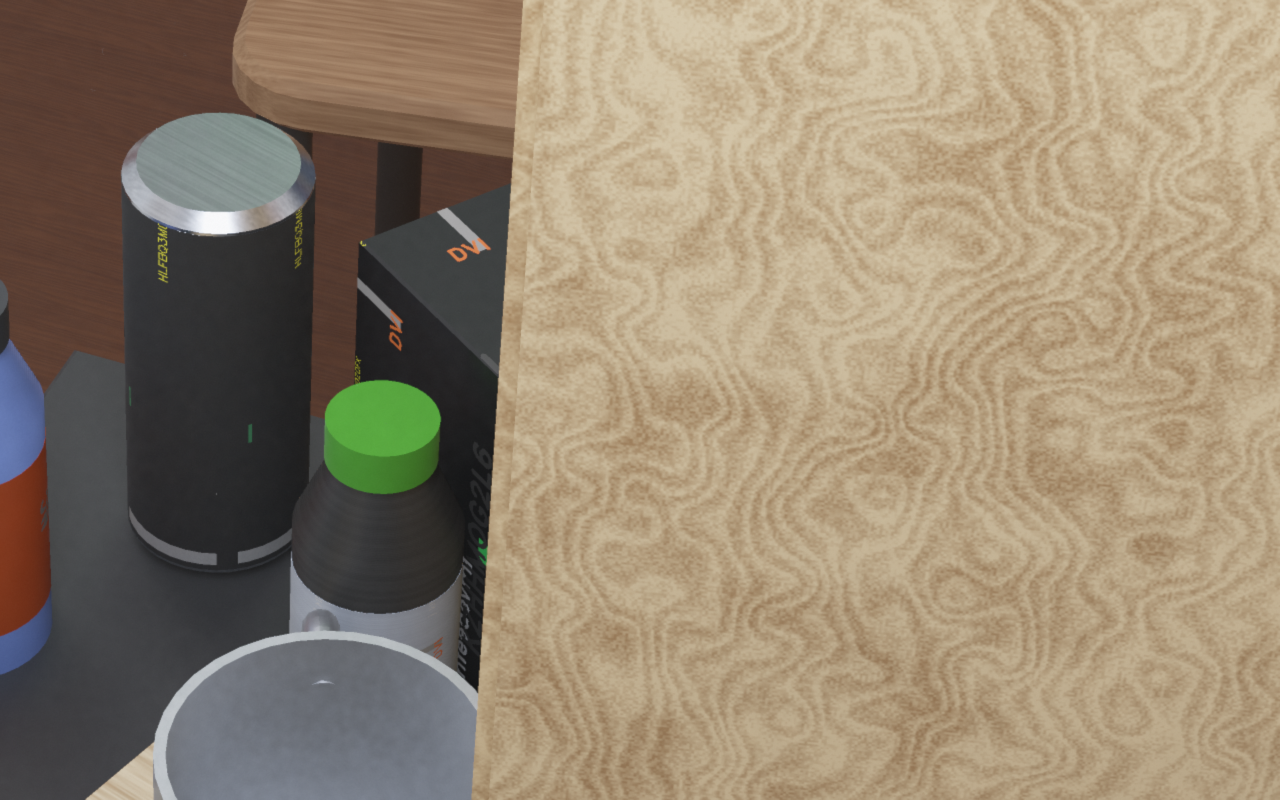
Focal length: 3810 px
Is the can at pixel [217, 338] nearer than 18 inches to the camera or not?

no

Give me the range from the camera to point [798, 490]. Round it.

about 26 inches

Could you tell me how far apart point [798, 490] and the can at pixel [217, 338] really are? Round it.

about 16 inches

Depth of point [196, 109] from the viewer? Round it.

about 101 inches

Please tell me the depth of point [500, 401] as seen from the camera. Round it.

about 26 inches

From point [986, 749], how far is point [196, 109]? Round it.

about 76 inches

